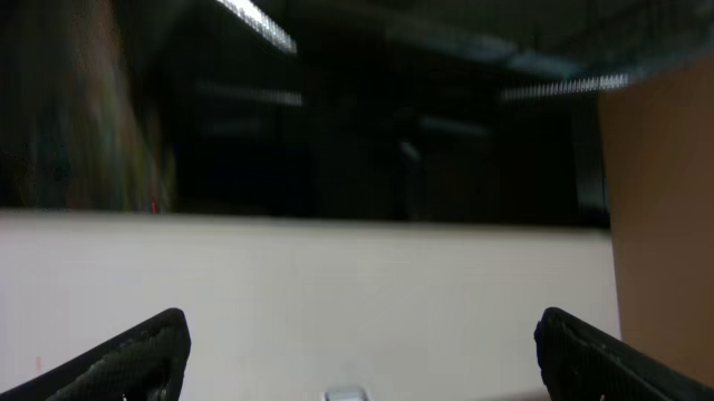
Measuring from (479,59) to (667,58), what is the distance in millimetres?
438

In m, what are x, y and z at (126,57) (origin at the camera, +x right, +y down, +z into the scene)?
(-0.391, -0.242, 0.603)

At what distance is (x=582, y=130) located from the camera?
95.4 cm

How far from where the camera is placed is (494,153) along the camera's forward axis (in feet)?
2.812

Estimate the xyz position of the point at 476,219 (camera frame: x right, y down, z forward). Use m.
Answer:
(0.266, 0.043, 0.818)

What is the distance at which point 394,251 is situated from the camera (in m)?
0.728

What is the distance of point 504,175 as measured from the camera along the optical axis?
0.860 meters

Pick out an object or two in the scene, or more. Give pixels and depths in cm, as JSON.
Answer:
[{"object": "brown panel", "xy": [664, 224], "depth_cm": 84.2}]

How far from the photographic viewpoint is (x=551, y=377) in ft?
0.278

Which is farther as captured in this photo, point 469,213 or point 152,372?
point 469,213

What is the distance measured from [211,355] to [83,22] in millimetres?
580

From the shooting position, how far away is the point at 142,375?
80 mm

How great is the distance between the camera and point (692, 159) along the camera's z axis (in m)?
0.795

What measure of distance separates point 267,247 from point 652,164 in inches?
35.85

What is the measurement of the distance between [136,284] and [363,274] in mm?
379

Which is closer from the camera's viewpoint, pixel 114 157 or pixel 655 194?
pixel 114 157

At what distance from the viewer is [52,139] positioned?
55.8cm

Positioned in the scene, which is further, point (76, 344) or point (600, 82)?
point (600, 82)
